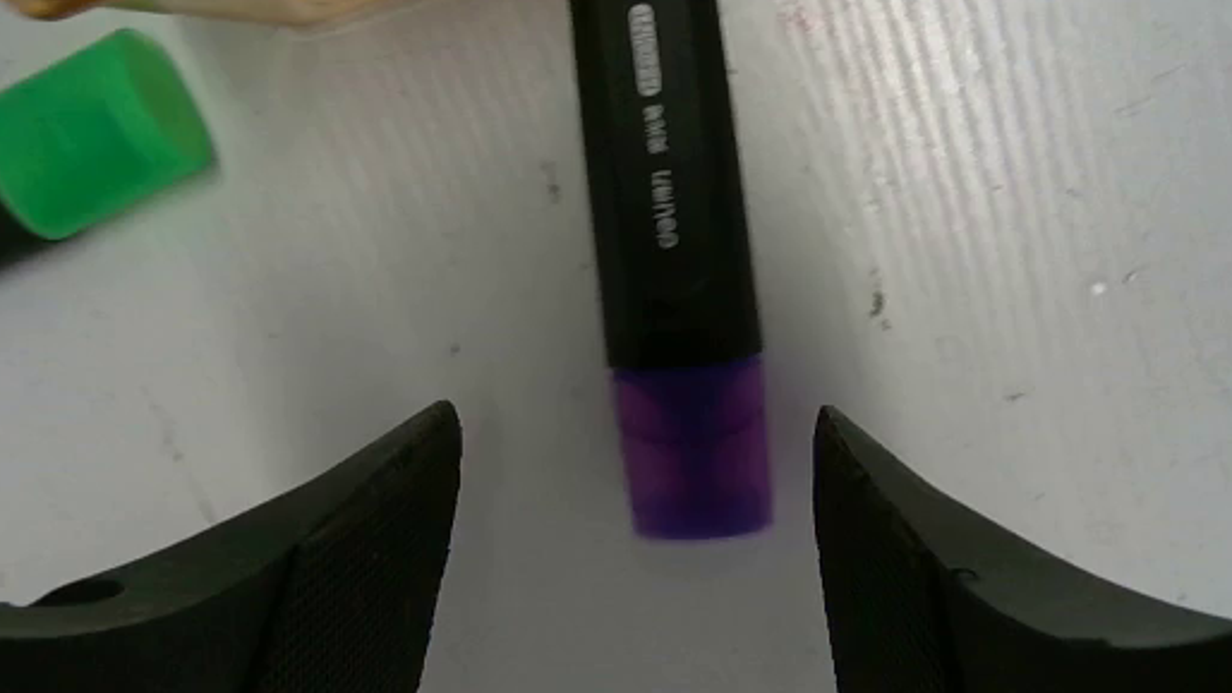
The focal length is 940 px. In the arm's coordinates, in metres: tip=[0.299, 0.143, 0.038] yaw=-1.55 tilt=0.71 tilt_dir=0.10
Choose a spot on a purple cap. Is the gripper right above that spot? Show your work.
Purple cap: at (689, 423)
Where the gripper would land: (639, 408)
Error right in the picture: about 0.009 m
Error up in the picture: about -0.002 m
Picture right, in the arm's axes = (cos(yaw), sin(yaw)) = (cos(-1.55), sin(-1.55)) = (0.021, -1.000)
Picture up, in the arm's axes = (-sin(yaw), cos(yaw)) = (1.000, 0.021)
Move = error right * picture right + error up * picture up = 0.009 * (0.021, -1.000) + (-0.002) * (1.000, 0.021) = (-0.002, -0.009) m
Target = tip + move = (0.299, 0.143) + (-0.002, -0.009) = (0.297, 0.134) m
Length of the move = sqrt((-0.002)^2 + (-0.009)^2) = 0.009 m
Lined up (within 0.02 m)? 0.009 < 0.02, so yes
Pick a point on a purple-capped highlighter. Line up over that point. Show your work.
Purple-capped highlighter: at (657, 118)
Where the gripper would land: (639, 408)
Error right in the picture: about 0.003 m
Error up in the picture: about 0.048 m
Picture right, in the arm's axes = (cos(yaw), sin(yaw)) = (cos(-1.55), sin(-1.55)) = (0.021, -1.000)
Picture up, in the arm's axes = (-sin(yaw), cos(yaw)) = (1.000, 0.021)
Move = error right * picture right + error up * picture up = 0.003 * (0.021, -1.000) + 0.048 * (1.000, 0.021) = (0.048, -0.002) m
Target = tip + move = (0.299, 0.143) + (0.048, -0.002) = (0.347, 0.141) m
Length of the move = sqrt(0.048^2 + (-0.002)^2) = 0.048 m
Lined up to begin with (within 0.02 m)? 0.048 >= 0.02, so no
